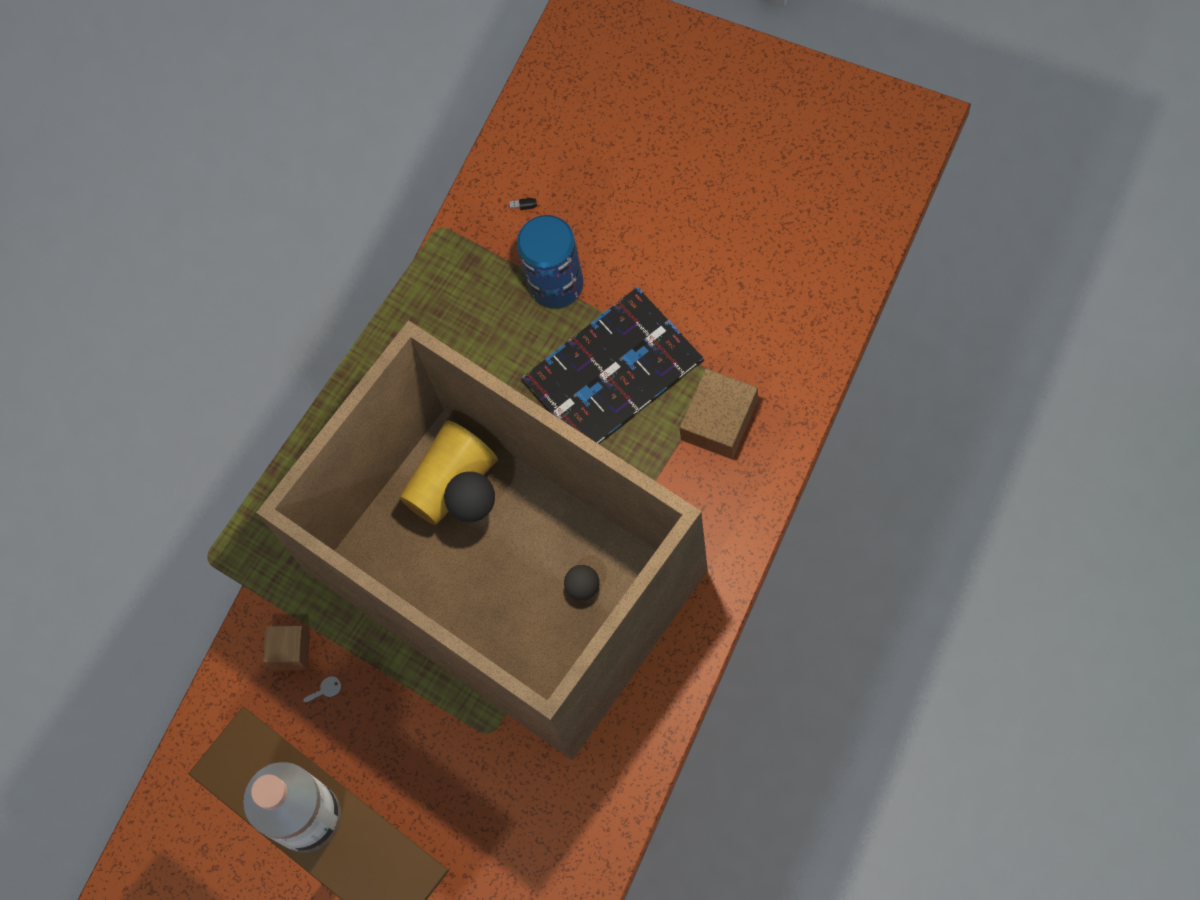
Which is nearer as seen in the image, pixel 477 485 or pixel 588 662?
pixel 588 662

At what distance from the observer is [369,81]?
3.382 metres

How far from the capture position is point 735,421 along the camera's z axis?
211.2cm

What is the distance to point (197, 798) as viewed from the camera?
6.763ft

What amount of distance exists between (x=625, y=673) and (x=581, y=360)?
38.7 centimetres

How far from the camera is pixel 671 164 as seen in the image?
227.8cm

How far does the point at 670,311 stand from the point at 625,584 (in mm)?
339

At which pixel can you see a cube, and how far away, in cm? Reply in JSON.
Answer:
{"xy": [286, 648], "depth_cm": 206.9}

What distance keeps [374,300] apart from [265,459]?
33.6 centimetres

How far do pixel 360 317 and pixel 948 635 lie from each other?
1129 mm

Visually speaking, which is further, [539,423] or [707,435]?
[707,435]

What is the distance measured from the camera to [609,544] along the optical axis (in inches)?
83.33

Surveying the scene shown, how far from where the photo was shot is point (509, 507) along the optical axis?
84.31 inches

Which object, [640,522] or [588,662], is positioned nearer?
[588,662]

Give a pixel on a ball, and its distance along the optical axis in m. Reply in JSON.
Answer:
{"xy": [581, 582], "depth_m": 2.064}

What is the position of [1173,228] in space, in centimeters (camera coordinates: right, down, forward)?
(96.8, -37.4, 315.2)

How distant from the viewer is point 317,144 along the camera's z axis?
131.77 inches

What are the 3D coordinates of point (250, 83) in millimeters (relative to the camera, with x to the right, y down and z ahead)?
(-636, -667, 3402)

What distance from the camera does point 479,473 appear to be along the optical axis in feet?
6.806
